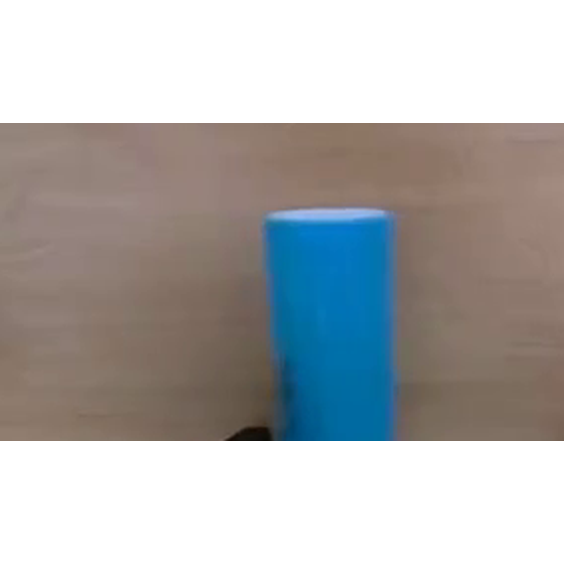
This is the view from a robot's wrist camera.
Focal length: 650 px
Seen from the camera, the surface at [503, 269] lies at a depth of 0.10 meters.
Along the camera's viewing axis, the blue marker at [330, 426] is 0.10 meters out.
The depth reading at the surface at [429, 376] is 0.11 meters.
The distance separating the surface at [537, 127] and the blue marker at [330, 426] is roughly 0.06 meters.
